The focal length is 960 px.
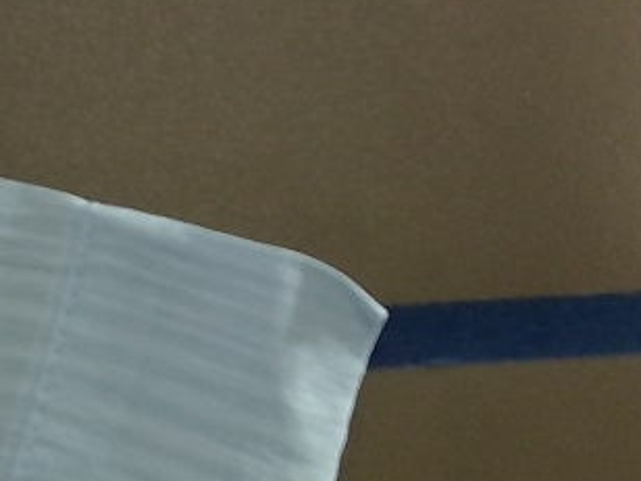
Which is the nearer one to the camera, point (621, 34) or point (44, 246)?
point (44, 246)

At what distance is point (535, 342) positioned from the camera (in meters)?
0.160

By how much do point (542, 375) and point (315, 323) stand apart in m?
0.038

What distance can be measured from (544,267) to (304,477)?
0.052m

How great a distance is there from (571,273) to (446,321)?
0.071ft

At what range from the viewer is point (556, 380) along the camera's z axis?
0.161 m

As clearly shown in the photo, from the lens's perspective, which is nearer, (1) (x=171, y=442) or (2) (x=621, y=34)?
(1) (x=171, y=442)

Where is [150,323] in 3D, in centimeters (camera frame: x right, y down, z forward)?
(-2.6, 1.3, 14.9)

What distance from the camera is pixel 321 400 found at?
0.152m

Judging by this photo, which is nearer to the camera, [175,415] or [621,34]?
[175,415]

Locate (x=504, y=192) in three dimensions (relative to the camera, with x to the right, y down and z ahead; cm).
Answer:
(2.9, -0.7, 16.2)

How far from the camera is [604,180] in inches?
6.50

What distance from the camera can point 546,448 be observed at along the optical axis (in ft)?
0.524

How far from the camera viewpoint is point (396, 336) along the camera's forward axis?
15.7 centimetres

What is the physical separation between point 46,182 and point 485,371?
77 mm

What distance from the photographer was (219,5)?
0.158 meters

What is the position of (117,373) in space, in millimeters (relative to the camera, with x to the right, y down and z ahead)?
(-31, 21, 147)

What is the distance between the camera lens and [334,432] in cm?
15.2

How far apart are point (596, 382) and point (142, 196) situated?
0.079 meters

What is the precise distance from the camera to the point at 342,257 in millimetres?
157

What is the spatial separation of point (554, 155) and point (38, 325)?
8.7cm
